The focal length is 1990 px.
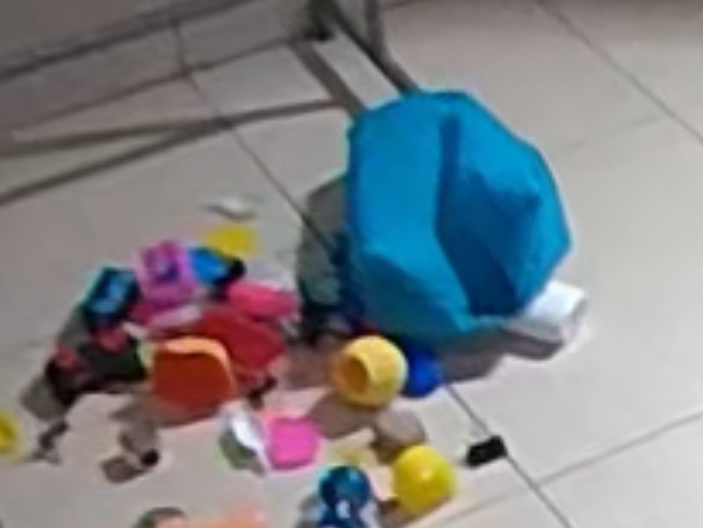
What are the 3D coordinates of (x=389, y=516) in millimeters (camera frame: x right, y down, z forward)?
(32, 216, 1694)

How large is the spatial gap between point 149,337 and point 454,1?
0.723 meters

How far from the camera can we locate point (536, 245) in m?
1.843

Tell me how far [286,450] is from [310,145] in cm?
62.1

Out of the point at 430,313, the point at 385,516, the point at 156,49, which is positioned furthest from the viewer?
the point at 156,49

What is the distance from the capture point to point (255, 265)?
6.481 feet

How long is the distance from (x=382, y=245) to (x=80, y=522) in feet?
1.278

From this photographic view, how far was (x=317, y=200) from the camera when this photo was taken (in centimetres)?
205.9

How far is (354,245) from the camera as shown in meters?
1.897

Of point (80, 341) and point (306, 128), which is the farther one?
point (306, 128)

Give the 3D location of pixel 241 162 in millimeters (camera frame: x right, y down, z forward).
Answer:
(-120, -110, 2195)

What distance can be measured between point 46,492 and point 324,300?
33.0cm

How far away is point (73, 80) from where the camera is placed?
2.170 meters

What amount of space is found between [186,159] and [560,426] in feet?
2.025

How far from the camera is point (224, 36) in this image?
2.203 metres

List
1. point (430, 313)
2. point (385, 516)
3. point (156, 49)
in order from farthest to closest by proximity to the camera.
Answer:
point (156, 49) → point (430, 313) → point (385, 516)

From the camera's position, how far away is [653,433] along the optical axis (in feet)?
5.828

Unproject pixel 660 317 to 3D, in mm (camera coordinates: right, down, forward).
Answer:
(297, 51, 1898)

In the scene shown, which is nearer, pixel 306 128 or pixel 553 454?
pixel 553 454

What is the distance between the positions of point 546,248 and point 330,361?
0.227 m

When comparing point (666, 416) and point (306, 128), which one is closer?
point (666, 416)

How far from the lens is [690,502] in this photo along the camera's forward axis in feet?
5.901

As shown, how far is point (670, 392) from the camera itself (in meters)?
1.815
